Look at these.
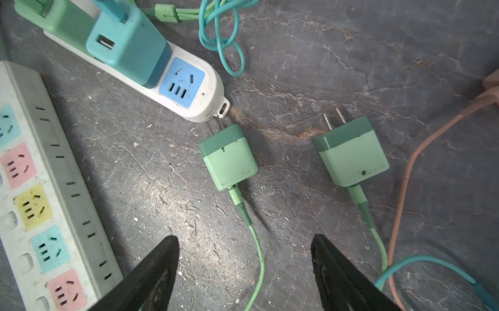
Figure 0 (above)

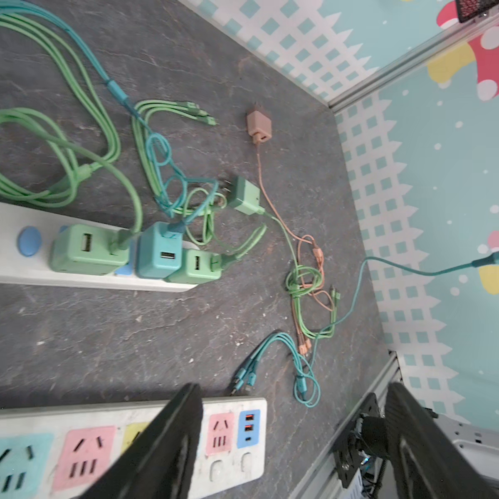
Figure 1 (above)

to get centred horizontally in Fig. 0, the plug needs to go right.
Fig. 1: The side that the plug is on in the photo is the left.
